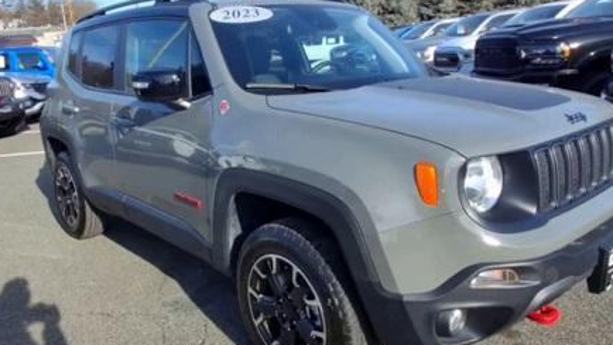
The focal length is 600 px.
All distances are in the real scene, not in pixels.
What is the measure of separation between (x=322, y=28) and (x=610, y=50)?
5.33m

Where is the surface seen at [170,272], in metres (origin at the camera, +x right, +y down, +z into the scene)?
(-0.95, 0.70, 4.27)

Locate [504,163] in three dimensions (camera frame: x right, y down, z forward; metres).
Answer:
(0.76, -0.04, 2.25)

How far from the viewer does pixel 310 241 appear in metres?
2.50

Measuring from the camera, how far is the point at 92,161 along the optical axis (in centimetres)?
436

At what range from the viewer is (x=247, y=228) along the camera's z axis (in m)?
2.98

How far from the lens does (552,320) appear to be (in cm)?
263

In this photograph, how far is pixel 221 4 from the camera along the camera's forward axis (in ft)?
11.1

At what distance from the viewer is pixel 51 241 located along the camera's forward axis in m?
5.16

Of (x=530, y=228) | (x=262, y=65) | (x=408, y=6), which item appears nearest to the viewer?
(x=530, y=228)

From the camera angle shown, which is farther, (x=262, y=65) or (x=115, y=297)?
(x=115, y=297)

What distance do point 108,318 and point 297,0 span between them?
7.33 feet

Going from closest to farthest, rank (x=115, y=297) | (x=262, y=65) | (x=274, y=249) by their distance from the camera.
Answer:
(x=274, y=249), (x=262, y=65), (x=115, y=297)

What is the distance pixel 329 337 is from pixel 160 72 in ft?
5.29

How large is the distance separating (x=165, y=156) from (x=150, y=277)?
1184 mm

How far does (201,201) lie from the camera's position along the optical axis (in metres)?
3.14

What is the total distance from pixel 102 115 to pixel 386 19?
37.8 metres

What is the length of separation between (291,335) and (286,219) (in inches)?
20.9

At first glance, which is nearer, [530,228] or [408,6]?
[530,228]

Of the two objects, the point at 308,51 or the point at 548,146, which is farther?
the point at 308,51

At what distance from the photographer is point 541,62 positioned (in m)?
7.44

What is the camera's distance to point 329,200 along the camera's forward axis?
2.33 metres

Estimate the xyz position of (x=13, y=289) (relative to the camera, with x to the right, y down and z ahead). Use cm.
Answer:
(-198, 79, 418)
